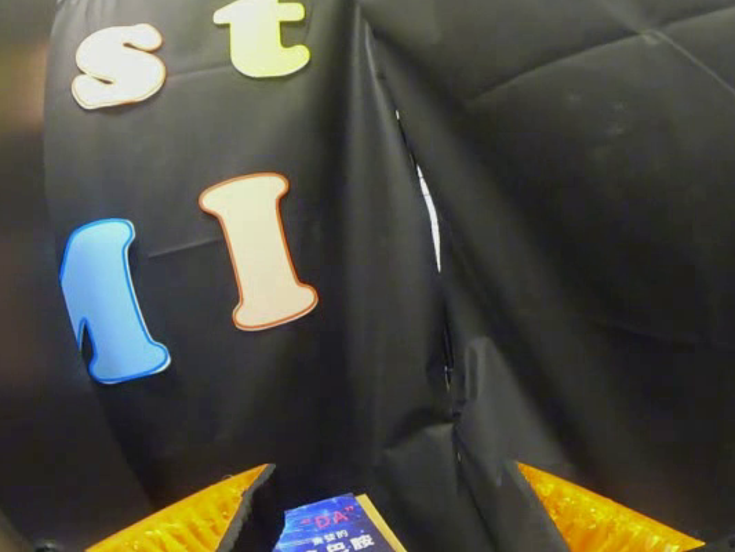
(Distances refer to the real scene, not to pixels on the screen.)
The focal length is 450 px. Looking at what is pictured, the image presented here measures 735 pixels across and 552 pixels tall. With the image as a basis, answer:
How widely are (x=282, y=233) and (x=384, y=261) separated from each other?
20.9cm

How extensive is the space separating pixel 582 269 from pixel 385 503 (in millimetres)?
770

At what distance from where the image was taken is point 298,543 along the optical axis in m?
0.495

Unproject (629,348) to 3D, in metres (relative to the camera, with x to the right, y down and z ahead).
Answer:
(0.321, 0.100, 0.468)

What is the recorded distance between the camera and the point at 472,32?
1.784 ft

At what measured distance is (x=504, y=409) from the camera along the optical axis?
0.772 m

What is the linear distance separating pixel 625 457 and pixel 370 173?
736 mm

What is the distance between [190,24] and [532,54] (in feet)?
2.314

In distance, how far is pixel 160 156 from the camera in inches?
28.75

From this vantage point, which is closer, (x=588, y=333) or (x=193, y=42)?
(x=588, y=333)

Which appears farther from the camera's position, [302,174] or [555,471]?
[302,174]

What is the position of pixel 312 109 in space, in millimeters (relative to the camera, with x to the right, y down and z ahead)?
(-116, -386, 845)

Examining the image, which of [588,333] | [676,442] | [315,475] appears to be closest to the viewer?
[676,442]

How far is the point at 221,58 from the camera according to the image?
769mm

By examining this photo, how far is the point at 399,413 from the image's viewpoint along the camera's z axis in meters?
0.878

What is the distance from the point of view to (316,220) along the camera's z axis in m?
0.856

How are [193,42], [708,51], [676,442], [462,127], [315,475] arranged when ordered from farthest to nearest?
[315,475]
[193,42]
[462,127]
[676,442]
[708,51]

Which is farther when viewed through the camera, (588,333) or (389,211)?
(389,211)

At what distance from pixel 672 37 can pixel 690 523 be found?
65.6cm

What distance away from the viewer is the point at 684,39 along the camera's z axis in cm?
27.0

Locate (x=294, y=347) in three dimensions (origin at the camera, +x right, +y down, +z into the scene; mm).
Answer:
(-143, 156, 842)

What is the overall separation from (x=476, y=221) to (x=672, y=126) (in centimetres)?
39.6

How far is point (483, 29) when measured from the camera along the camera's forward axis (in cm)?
51.9
